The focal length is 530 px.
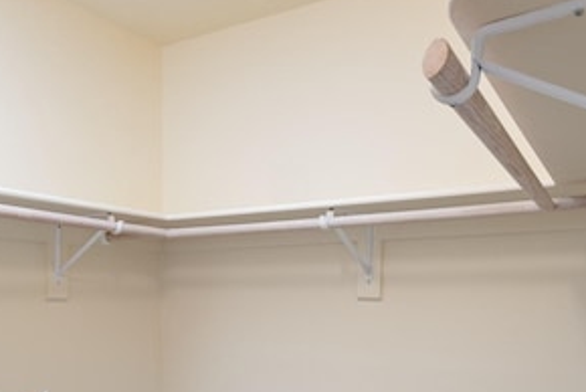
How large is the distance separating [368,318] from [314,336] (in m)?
0.22

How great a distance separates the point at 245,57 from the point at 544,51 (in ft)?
5.05

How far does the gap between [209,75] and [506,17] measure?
1.70m

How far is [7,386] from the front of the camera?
5.10 ft

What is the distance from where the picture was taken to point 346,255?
184 cm

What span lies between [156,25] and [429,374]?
1.63 meters

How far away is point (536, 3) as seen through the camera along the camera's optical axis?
24.0 inches

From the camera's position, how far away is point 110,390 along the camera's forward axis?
189 centimetres

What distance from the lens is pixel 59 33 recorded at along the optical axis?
1941 millimetres

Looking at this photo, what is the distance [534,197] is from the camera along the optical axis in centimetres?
120

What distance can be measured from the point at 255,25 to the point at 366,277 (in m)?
1.06

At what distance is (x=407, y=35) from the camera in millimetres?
1845

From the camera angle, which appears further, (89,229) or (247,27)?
(247,27)

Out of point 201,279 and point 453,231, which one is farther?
point 201,279

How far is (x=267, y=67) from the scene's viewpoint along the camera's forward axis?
2.10 meters

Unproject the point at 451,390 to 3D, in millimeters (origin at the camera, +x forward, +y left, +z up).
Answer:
(1597, -498, -618)

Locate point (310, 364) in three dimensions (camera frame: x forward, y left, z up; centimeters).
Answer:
(184, -6, -61)

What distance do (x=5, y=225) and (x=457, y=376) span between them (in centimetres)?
149

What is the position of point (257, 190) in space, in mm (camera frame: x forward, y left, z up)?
(2042, 137, 3)

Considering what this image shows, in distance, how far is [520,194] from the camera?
135 centimetres
